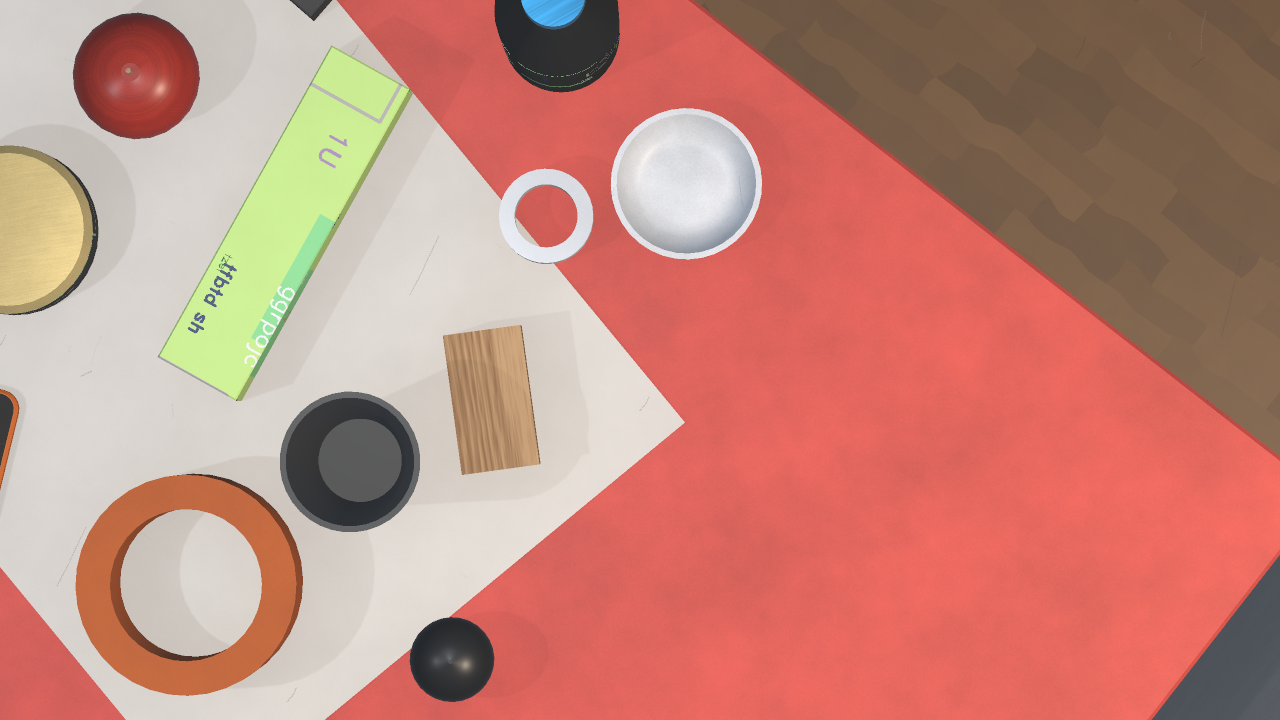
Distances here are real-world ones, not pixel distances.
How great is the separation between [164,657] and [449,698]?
144mm

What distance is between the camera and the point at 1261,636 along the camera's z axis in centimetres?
263.5

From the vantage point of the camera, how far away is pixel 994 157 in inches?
128.47

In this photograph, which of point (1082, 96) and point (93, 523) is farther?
point (1082, 96)

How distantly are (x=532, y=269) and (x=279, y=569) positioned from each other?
0.664 feet

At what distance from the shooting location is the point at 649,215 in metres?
2.462

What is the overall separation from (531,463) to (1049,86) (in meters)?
0.923

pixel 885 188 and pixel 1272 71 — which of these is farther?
pixel 1272 71

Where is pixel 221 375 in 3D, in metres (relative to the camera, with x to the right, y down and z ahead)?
(-0.210, 0.008, 2.426)

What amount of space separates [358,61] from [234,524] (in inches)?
9.47

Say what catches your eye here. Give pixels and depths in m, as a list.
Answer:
- box [285,224]: 2.427 m
- block [491,399]: 2.436 m

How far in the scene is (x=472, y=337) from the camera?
2436 millimetres

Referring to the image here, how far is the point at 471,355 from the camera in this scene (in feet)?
7.993

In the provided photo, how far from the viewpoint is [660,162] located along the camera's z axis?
8.079ft

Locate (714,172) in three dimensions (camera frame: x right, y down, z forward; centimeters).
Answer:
(3.8, -9.6, 246.2)

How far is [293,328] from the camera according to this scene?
97.01 inches

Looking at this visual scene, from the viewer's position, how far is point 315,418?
239.9 centimetres
